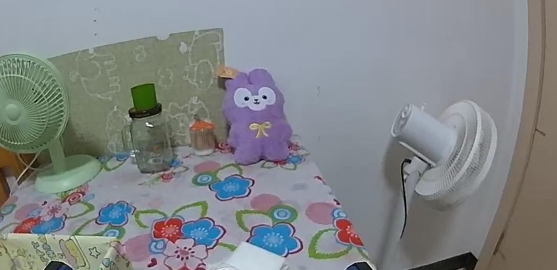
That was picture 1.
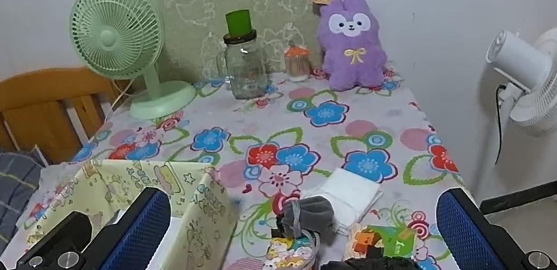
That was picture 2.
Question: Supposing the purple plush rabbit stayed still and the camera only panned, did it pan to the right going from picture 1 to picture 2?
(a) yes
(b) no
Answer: b

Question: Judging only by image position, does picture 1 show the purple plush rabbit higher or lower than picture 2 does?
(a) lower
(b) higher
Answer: a

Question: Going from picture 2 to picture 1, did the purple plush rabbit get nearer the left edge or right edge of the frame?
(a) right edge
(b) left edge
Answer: b

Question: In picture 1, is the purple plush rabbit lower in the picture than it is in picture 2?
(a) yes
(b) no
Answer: a

